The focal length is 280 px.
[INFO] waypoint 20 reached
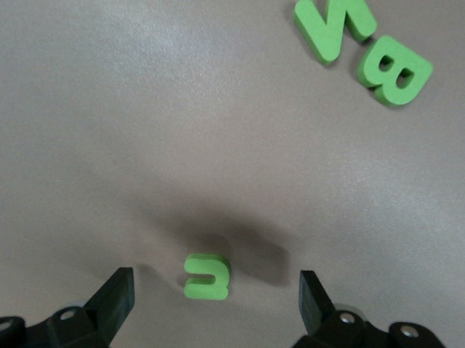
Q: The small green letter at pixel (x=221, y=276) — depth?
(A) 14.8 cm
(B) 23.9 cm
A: (A)
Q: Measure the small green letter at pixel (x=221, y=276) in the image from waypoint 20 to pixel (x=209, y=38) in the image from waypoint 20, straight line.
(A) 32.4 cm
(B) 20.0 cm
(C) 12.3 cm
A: (C)
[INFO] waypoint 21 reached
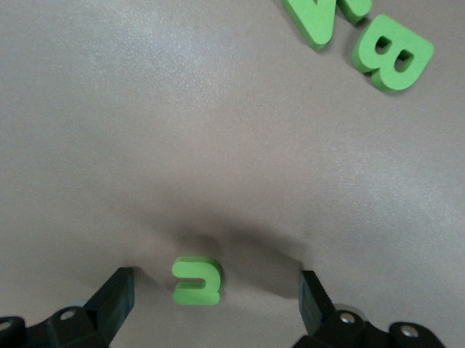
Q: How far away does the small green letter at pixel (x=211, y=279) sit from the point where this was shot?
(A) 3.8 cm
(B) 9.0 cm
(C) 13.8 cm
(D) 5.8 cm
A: (C)
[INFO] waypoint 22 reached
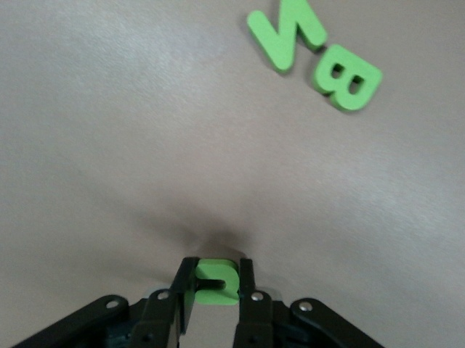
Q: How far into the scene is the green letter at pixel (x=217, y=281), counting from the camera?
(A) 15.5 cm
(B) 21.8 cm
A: (A)
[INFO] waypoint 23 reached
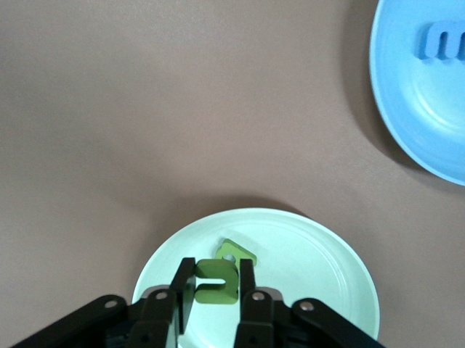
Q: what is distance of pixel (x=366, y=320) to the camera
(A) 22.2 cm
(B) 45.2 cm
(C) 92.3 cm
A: (A)
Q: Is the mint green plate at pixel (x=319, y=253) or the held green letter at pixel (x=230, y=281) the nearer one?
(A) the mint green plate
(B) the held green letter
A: (B)
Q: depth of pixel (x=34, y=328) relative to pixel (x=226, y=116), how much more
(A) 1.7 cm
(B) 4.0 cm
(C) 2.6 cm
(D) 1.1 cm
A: (B)
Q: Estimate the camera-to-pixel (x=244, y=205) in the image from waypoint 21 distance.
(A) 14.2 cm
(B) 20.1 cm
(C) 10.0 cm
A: (A)
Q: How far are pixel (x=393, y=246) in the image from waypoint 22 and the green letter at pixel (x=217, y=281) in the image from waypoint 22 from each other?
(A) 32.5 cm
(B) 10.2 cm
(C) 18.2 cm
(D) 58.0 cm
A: (B)
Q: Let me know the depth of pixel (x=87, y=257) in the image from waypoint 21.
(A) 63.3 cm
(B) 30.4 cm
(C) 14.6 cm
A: (C)
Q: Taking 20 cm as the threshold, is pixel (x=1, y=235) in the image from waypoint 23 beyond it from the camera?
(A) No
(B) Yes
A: (B)
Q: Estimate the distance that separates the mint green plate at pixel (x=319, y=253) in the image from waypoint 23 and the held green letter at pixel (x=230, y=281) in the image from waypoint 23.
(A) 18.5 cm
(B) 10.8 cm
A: (B)
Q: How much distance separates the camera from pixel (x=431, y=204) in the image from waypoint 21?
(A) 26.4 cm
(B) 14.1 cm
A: (B)
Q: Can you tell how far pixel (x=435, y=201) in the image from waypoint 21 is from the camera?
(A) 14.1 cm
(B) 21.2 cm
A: (A)
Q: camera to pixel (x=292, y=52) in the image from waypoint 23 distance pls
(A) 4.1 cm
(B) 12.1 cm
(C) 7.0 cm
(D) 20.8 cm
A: (D)
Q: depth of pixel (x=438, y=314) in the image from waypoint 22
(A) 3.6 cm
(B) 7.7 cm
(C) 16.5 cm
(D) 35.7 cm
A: (C)
